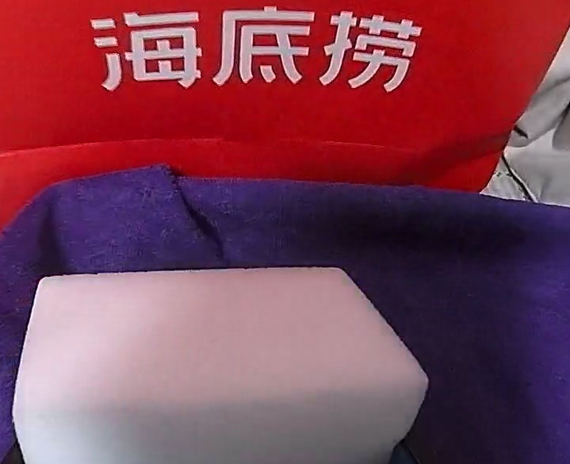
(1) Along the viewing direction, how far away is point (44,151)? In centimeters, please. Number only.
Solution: 15.3
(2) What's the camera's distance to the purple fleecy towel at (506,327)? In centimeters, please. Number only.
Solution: 19.4
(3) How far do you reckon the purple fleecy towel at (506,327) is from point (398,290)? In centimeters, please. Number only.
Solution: 5.3
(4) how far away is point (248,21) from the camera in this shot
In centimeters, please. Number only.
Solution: 12.8
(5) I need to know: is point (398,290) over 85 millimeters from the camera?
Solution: Yep.
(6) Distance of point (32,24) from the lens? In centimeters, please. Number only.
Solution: 11.3
